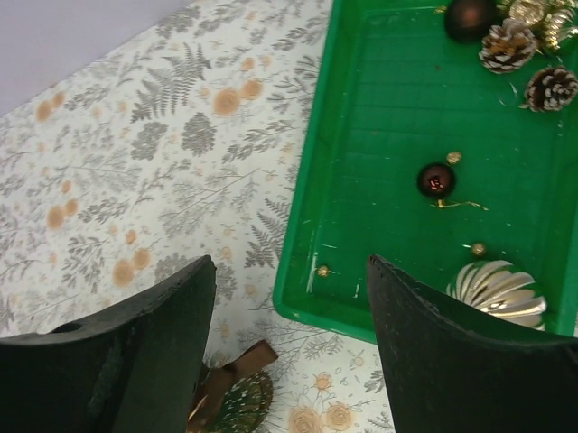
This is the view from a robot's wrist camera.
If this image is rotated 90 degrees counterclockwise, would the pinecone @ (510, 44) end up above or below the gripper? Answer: above
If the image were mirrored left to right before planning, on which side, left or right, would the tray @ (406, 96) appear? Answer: left
